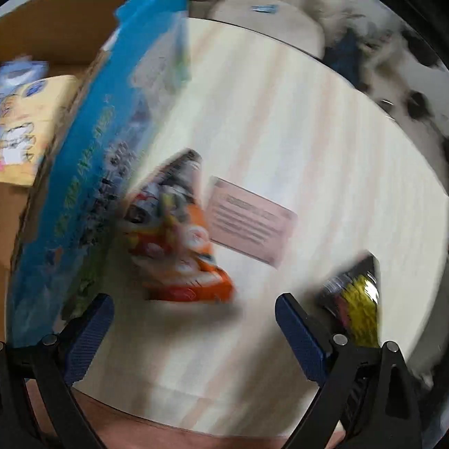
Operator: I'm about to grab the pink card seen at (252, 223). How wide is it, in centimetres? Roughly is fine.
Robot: 5 cm
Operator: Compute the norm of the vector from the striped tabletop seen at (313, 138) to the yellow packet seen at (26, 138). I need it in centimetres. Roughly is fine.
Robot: 24 cm
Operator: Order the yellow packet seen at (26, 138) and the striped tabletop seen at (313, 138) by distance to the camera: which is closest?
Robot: The yellow packet
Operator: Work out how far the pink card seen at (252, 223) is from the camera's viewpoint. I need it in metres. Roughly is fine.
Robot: 0.16 m
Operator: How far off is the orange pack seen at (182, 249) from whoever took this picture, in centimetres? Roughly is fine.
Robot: 12 cm
